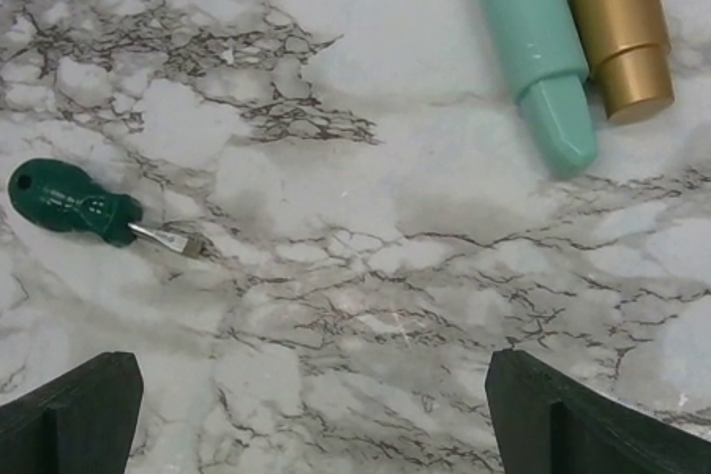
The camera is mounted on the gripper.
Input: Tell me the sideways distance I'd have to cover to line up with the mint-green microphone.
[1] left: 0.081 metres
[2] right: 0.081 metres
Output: [2]
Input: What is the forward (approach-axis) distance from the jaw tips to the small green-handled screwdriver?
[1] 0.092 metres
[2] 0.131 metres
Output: [2]
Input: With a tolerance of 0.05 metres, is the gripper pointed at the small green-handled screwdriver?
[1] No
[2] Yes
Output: [1]
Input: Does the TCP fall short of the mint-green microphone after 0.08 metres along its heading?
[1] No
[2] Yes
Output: [2]
